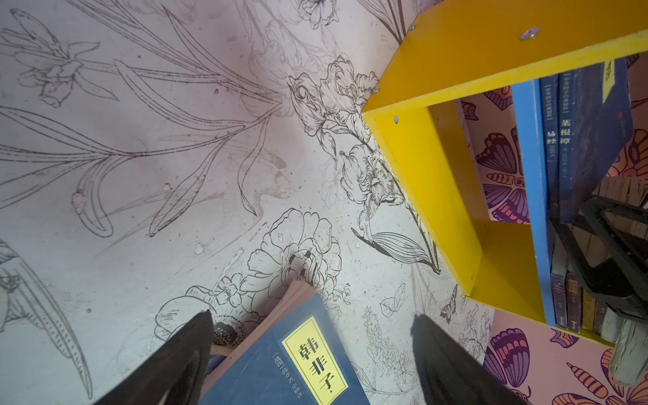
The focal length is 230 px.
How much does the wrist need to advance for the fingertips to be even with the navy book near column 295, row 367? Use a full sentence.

The approach depth from the fingertips to the navy book near column 295, row 367 is about 4.7 centimetres.

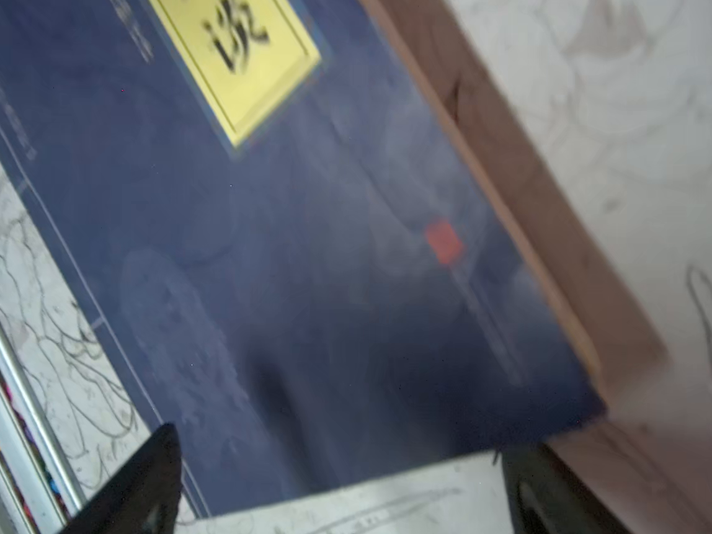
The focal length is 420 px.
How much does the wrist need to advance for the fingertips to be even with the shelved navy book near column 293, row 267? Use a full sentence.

The approach depth from the fingertips to the shelved navy book near column 293, row 267 is about 1.8 centimetres.

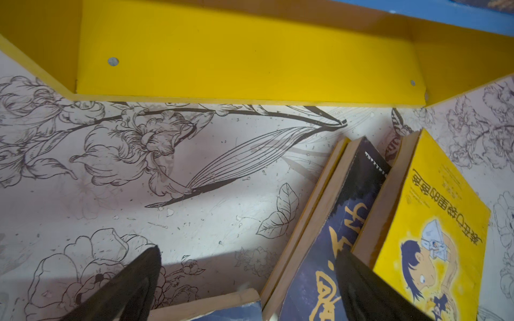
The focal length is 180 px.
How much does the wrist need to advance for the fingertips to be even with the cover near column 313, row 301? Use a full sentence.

The approach depth from the fingertips to the cover near column 313, row 301 is about 2.4 centimetres.

